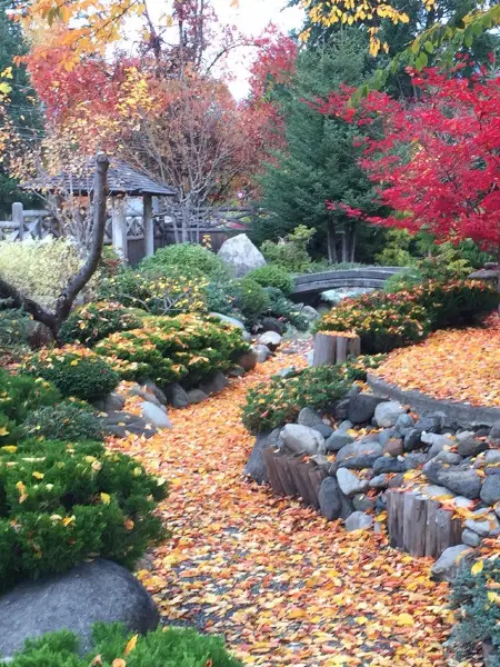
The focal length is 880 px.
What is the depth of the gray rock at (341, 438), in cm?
698.8
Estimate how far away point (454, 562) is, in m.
4.898
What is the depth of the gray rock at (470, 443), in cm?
590.2
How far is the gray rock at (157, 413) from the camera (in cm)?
899.2
